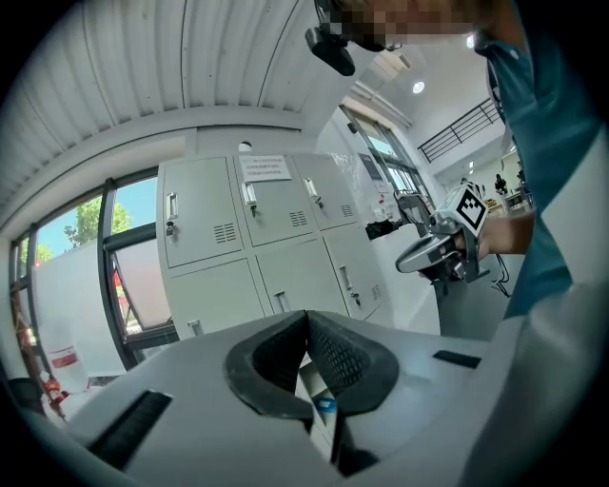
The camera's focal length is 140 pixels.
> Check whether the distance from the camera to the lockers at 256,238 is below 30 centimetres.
no
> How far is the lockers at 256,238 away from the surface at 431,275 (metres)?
about 0.524 metres
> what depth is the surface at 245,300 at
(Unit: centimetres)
about 44.9 centimetres
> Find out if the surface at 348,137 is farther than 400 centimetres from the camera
no
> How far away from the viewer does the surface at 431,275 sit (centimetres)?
about 21.8 centimetres
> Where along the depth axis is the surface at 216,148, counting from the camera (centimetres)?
about 102.2 centimetres
